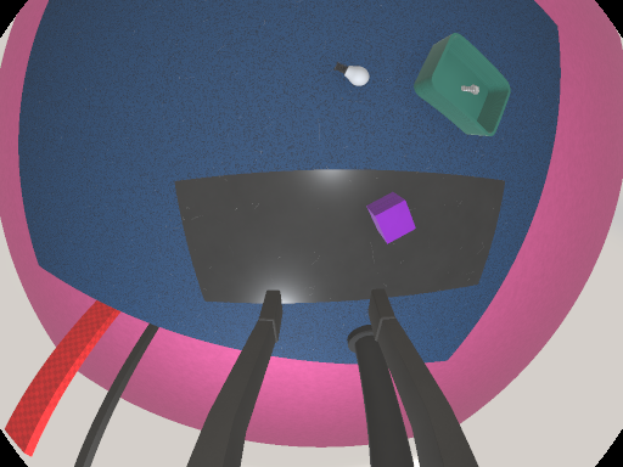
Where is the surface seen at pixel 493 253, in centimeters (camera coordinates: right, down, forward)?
(42.9, 4.7, 41.9)

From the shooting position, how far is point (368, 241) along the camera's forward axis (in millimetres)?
395

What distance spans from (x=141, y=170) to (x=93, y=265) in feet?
1.142

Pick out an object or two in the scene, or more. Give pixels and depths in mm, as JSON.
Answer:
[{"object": "bin", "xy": [458, 76], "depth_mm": 272}, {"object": "bolt", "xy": [471, 89], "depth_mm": 270}, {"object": "cube", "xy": [391, 217], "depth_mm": 322}, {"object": "bulb", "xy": [353, 73], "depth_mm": 261}]

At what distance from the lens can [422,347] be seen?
0.534 meters

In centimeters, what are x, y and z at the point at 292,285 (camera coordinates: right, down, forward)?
(-3.6, 9.9, 42.8)

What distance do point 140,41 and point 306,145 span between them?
15.29 inches

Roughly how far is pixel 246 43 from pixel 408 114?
0.919 ft

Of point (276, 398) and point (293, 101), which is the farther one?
point (276, 398)

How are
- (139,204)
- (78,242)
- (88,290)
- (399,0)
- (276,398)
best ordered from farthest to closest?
(276,398), (88,290), (78,242), (139,204), (399,0)

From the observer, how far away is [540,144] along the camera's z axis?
310 millimetres

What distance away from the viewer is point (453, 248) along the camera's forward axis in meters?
0.407

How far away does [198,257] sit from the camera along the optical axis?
1.312ft

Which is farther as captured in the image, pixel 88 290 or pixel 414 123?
pixel 88 290

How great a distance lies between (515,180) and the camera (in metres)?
0.349

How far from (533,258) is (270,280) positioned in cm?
222.7

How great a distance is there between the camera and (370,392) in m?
0.328

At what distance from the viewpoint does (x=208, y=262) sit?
40.5 cm
